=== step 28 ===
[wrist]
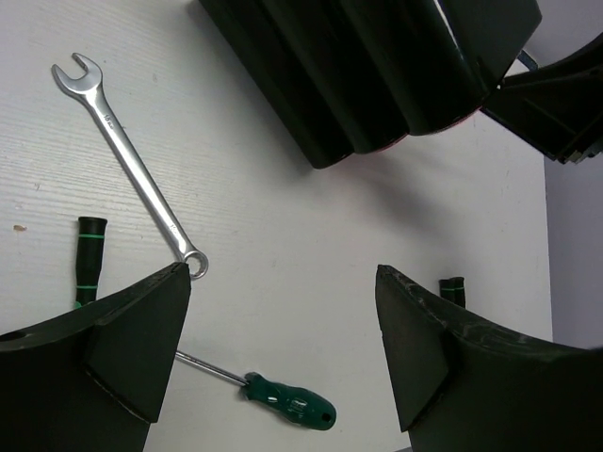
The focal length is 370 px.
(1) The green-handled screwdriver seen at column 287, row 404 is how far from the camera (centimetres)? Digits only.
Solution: 32.1
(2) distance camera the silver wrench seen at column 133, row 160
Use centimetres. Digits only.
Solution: 28.4
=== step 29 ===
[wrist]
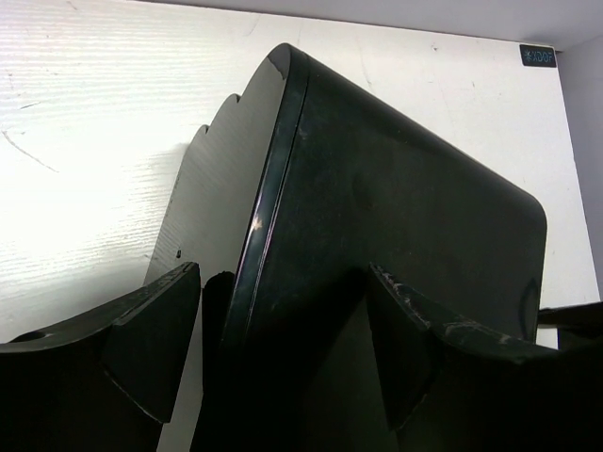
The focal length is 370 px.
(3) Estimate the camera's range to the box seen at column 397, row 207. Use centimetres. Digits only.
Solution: 15.6
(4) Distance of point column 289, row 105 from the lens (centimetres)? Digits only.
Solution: 13.4
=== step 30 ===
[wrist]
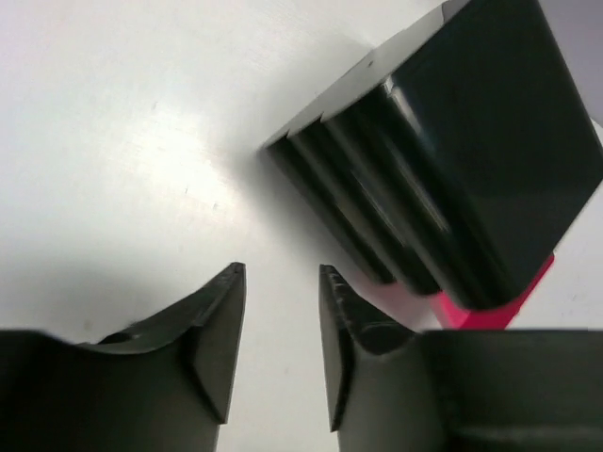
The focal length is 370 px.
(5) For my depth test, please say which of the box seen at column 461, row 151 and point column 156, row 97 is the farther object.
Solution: point column 156, row 97
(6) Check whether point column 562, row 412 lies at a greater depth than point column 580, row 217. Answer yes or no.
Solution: No
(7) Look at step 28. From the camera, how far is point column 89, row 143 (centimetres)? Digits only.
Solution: 26.9
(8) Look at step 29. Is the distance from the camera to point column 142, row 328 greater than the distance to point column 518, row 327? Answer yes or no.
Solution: No
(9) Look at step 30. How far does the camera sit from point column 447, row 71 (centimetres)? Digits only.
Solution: 22.4
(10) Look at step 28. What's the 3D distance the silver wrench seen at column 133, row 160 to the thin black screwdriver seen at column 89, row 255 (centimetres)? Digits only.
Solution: 8.0
